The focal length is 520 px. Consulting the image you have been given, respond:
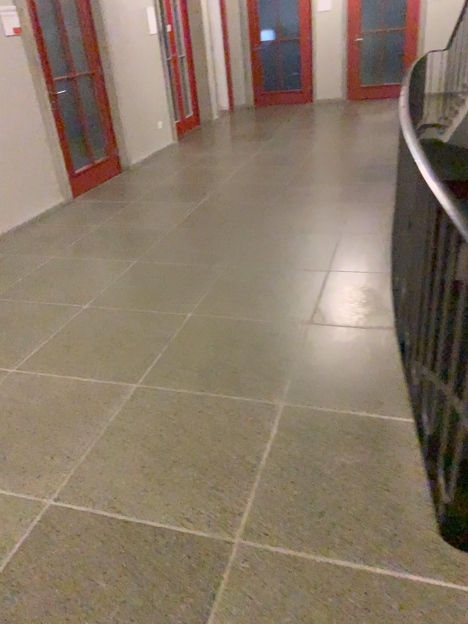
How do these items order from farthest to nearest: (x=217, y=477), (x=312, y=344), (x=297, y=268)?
(x=297, y=268), (x=312, y=344), (x=217, y=477)

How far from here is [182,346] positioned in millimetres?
2660

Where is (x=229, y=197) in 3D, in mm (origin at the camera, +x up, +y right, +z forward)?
(1000, -35, 4812)

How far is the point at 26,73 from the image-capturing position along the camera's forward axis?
14.4 ft

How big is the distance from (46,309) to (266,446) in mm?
1820

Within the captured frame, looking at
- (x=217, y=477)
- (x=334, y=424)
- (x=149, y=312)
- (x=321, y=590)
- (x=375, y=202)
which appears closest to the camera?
(x=321, y=590)

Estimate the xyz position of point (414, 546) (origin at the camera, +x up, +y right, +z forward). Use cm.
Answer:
(-72, 54, 154)

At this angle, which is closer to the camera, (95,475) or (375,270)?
(95,475)

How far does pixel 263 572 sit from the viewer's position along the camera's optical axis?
4.97ft

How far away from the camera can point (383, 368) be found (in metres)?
2.34

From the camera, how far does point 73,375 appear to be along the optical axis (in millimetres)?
2518

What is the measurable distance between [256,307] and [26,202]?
2.67 m

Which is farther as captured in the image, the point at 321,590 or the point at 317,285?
the point at 317,285

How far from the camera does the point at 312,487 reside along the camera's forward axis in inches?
70.0

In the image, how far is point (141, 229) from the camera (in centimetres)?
430

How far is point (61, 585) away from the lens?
153cm

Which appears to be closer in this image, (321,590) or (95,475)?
(321,590)

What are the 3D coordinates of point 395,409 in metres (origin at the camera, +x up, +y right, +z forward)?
(-0.42, 0.65, 2.08)

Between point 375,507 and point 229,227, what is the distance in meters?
2.83

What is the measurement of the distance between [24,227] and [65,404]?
109 inches

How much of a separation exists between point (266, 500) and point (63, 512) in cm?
69

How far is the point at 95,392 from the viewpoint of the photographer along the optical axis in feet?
7.80

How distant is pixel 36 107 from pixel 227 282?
2624 mm
